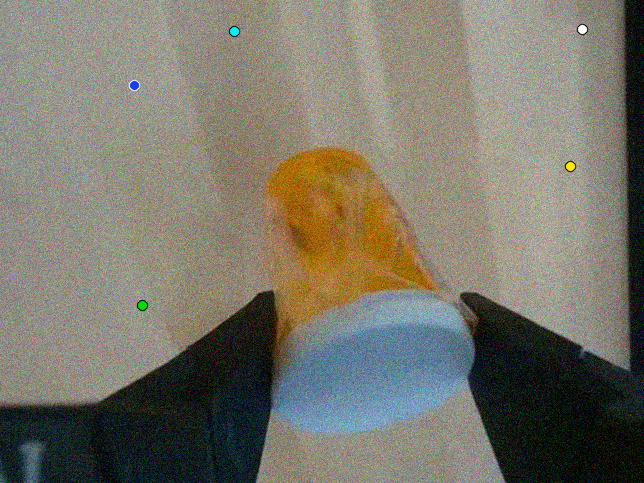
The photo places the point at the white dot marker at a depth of 23.6 centimeters.
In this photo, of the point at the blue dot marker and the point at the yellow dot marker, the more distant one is the point at the yellow dot marker.
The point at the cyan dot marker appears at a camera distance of 19.9 centimeters.
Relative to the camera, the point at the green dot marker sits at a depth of 22.2 centimeters.
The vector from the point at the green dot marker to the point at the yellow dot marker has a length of 25.4 centimeters.
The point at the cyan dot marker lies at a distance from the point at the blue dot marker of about 5.1 centimeters.
